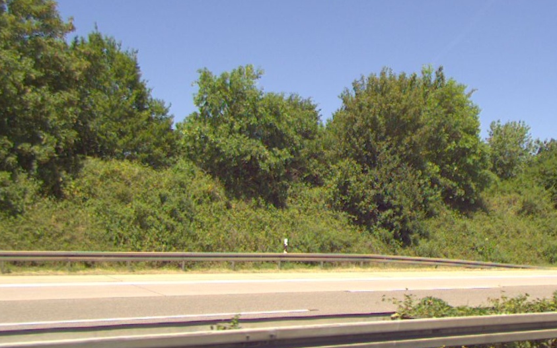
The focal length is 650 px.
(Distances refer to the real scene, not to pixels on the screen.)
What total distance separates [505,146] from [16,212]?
6245 cm

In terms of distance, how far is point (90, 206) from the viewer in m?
27.8

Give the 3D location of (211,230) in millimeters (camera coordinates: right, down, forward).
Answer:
(-2866, 2406, 28676)

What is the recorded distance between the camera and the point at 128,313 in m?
12.0

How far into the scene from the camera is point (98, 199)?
27122 mm

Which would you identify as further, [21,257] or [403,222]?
[403,222]

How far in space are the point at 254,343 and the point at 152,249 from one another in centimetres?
1872

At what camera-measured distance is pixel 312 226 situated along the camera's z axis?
3065 cm

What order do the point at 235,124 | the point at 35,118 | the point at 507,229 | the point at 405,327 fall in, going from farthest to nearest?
the point at 507,229
the point at 235,124
the point at 35,118
the point at 405,327

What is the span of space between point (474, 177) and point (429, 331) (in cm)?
3401

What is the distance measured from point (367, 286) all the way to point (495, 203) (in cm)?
2438

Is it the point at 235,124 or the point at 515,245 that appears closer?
the point at 235,124

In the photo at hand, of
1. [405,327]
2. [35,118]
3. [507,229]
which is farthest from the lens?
[507,229]

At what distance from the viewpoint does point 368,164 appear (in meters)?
34.8

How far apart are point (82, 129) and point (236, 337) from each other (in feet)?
89.8

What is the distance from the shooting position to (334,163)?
114ft

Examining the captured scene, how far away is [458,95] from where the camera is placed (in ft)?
126

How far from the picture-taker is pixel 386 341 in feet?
19.6

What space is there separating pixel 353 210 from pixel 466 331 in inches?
1060

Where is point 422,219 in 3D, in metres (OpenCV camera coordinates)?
(7.82, 2.38, 34.64)

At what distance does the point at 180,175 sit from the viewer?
30.4 metres

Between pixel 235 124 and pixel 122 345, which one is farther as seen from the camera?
pixel 235 124

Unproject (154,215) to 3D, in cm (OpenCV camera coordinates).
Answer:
(-524, 173, 2819)
